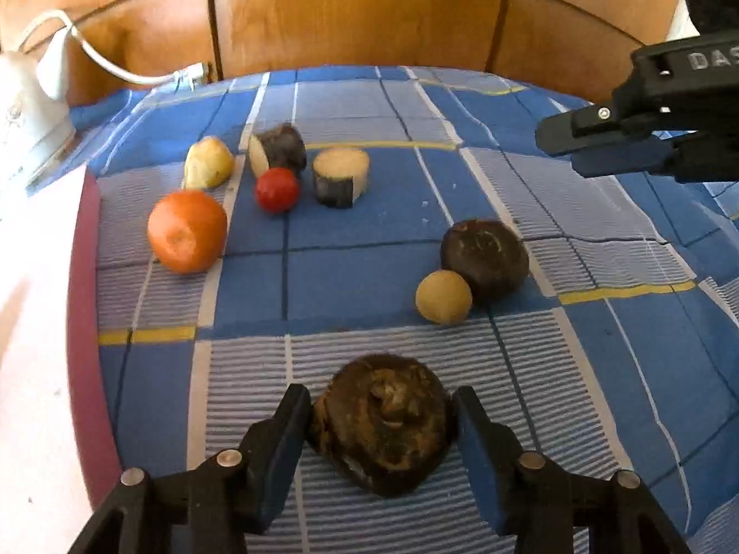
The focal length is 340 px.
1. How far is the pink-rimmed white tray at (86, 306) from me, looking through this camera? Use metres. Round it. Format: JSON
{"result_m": 0.12}
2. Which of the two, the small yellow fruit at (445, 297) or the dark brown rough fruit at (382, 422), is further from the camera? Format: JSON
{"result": "small yellow fruit"}
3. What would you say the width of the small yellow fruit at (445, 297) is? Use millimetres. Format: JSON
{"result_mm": 24}
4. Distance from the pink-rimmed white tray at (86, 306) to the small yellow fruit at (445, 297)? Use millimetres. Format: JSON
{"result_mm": 171}
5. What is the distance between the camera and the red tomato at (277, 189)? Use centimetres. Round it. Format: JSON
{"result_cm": 17}
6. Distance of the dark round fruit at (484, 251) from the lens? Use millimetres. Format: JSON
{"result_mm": 152}
